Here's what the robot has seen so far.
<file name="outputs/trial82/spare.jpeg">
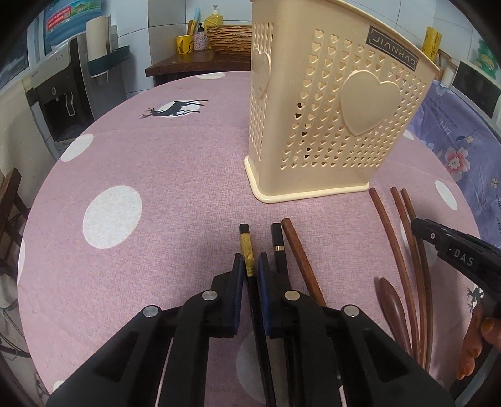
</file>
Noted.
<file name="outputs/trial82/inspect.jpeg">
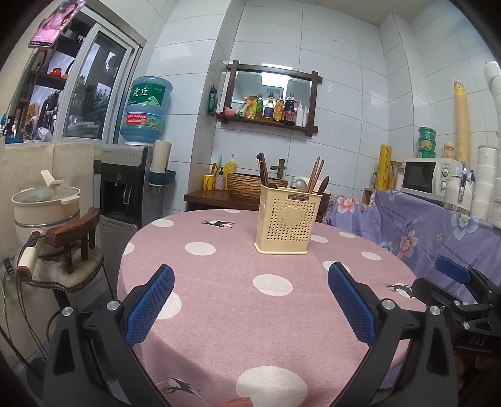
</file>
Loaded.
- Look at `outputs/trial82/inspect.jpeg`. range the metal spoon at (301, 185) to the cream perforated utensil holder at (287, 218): 12 cm
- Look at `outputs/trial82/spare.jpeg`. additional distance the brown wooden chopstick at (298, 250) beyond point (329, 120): 3 cm
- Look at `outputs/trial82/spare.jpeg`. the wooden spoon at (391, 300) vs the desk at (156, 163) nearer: the wooden spoon
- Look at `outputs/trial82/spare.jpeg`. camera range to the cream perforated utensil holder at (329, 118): 10 cm
